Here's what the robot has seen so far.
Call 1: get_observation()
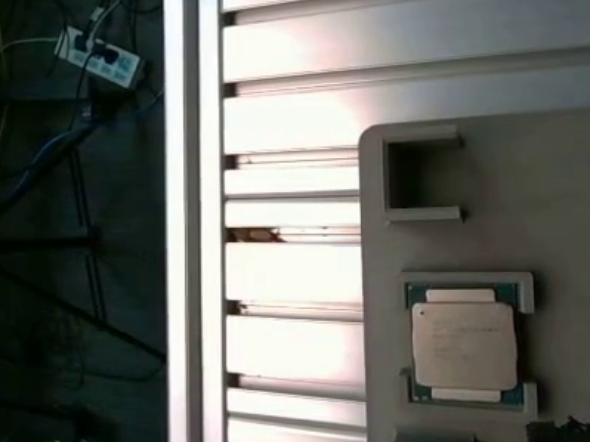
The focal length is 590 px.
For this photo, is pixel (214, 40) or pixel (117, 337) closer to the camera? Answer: Pixel (214, 40)
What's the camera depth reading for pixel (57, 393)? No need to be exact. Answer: ~4ft
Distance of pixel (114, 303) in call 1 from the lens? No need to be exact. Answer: ~4ft
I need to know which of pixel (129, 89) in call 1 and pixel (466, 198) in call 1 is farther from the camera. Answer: Pixel (129, 89) in call 1
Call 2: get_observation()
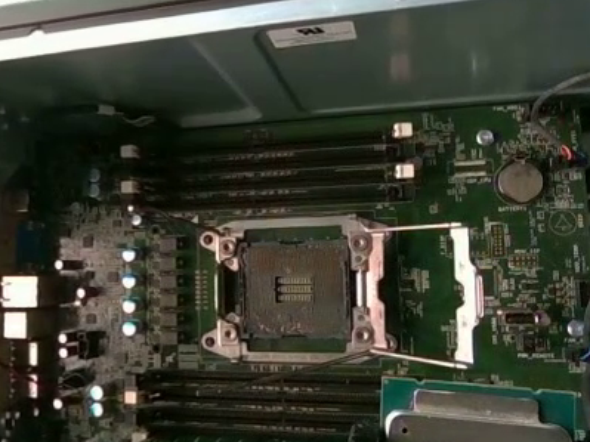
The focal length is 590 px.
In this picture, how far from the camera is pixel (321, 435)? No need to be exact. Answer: ~1ft
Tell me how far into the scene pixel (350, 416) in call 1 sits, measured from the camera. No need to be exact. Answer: ~1ft
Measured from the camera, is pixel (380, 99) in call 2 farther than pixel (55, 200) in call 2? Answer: No
